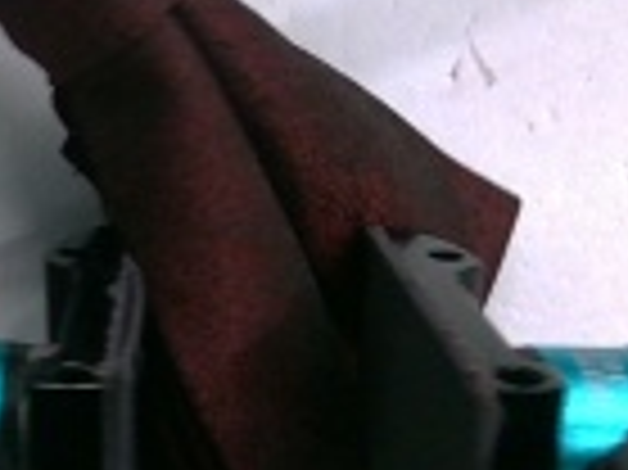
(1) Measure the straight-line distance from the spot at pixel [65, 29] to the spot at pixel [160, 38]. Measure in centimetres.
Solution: 0.9 cm
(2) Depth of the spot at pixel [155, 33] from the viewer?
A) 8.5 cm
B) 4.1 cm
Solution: A
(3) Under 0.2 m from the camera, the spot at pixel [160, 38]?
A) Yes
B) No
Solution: A
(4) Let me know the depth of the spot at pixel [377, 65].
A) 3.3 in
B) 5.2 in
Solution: B
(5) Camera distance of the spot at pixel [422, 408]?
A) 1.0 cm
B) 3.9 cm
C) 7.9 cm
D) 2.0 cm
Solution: C
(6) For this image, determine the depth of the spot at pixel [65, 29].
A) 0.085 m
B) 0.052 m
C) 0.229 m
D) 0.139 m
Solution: A
